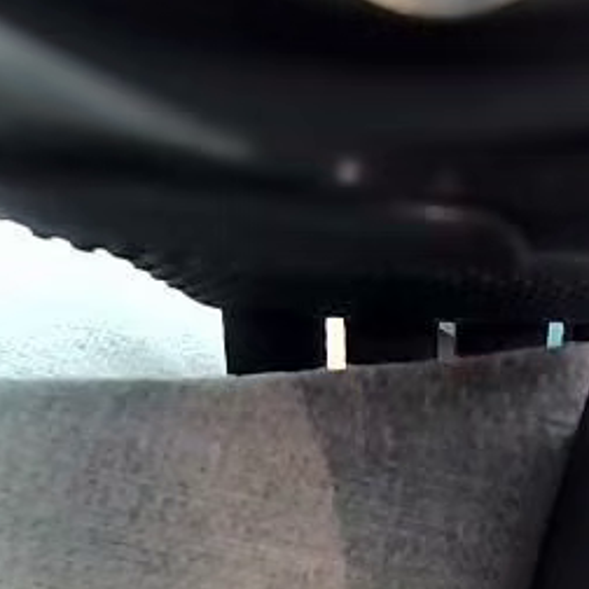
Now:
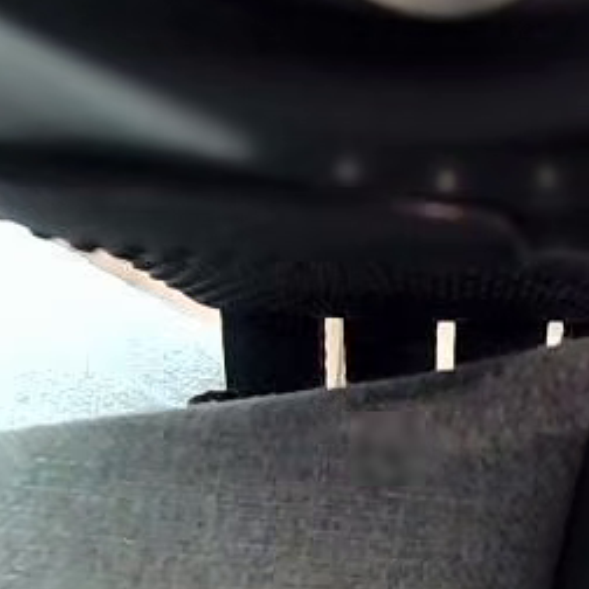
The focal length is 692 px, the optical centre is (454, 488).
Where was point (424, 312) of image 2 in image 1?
on the gripper
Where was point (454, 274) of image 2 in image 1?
on the gripper
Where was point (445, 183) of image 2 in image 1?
on the gripper
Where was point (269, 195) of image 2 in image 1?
on the gripper
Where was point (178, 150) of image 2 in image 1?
on the gripper
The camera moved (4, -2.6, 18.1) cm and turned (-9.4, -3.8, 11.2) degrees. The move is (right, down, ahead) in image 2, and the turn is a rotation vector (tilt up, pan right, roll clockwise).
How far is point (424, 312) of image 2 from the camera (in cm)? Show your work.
Same point in image 1: it moves with the camera, so can't triangulate
Estimated depth ≈ 7.0 cm
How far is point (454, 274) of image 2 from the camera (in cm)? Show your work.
Same point in image 1: it moves with the camera, so can't triangulate
Estimated depth ≈ 6.2 cm
